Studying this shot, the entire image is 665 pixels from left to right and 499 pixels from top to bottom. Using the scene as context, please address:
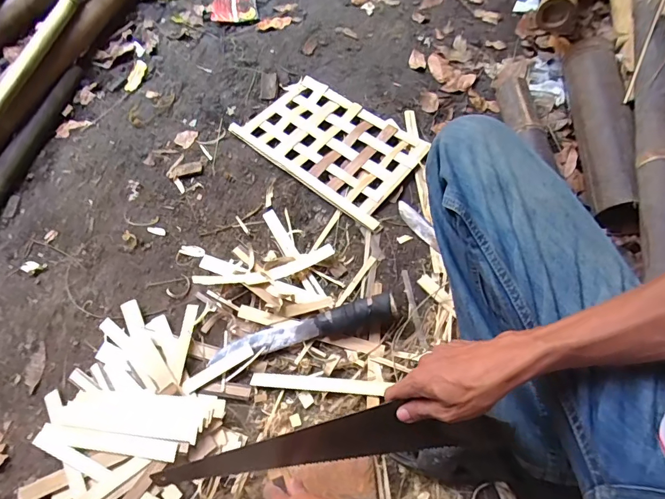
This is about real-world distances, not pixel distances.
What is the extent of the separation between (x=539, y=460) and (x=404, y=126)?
2.192ft

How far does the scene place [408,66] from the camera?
1.009 m

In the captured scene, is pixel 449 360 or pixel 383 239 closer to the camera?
pixel 449 360

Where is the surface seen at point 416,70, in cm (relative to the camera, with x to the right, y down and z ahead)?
(20.1, -42.8, 100.4)

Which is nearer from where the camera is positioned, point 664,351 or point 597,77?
point 664,351

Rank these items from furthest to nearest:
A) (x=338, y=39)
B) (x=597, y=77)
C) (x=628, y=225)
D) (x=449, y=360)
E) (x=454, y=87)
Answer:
1. (x=338, y=39)
2. (x=454, y=87)
3. (x=597, y=77)
4. (x=628, y=225)
5. (x=449, y=360)

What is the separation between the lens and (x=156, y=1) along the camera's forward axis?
1.120 meters

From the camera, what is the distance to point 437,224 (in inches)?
21.78

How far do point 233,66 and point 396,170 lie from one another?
0.495 meters

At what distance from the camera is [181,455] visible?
0.591 meters

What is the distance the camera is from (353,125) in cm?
89.5

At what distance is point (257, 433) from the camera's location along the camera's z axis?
2.046 feet

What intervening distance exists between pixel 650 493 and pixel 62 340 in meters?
0.813

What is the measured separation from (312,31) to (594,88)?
66.5 cm

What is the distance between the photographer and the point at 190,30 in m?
1.067

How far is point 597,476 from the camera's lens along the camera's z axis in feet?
1.215

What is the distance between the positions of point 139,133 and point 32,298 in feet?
1.315

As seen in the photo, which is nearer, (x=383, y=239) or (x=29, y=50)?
(x=383, y=239)

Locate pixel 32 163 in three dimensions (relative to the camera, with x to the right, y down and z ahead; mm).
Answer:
(-636, -182, 892)

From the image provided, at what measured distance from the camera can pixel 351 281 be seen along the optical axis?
72.4 cm

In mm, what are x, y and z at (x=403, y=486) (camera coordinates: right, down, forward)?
(98, 328, 581)

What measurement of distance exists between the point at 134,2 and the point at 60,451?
1069mm

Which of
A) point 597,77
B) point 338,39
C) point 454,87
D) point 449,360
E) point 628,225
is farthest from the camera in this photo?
point 338,39
